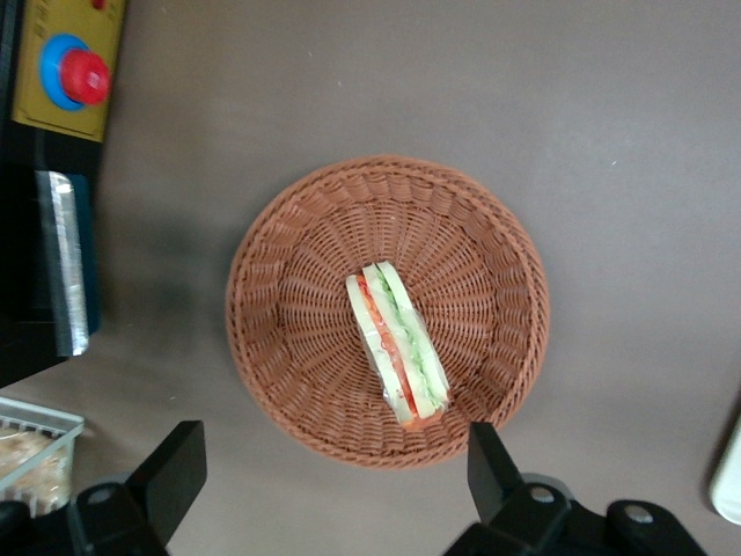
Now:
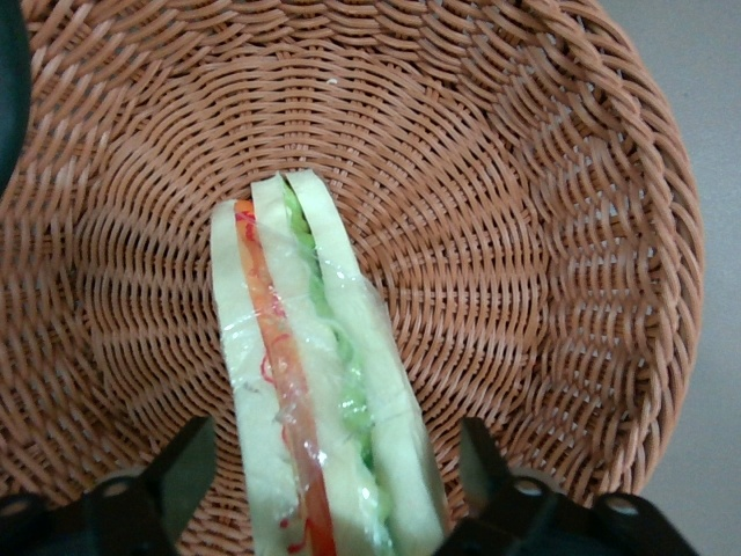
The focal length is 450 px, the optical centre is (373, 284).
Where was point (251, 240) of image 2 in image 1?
[367, 294]
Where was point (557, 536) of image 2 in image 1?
on the gripper
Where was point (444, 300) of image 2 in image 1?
[447, 311]
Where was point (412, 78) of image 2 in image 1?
[428, 213]
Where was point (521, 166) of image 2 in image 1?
[479, 250]
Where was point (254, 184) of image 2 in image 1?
[363, 268]
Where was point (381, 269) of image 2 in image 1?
[419, 299]
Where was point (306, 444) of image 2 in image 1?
[400, 367]
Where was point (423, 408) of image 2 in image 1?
[441, 358]
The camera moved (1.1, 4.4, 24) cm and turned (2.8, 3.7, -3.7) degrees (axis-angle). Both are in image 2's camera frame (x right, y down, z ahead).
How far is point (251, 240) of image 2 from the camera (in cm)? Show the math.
Same point in image 1: (367, 294)
Lens distortion: small
Without the rotation = (367, 294) rotated by (-2.8, -3.7, 3.7) degrees = (336, 315)
Parallax in x = 336 - 251 = 85 px
Pixels from centre = 336 - 373 = -37 px
Depth = (focal length * move right - pixels from centre * move ahead) / parallax = (450 * 1.1 - (-37) * 24) / 85 = (495 - (-888)) / 85 = 1383 / 85 = 16.3 cm
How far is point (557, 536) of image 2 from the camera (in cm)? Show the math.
Same point in image 1: it moves with the camera, so can't triangulate
Estimated depth: about 9.9 cm
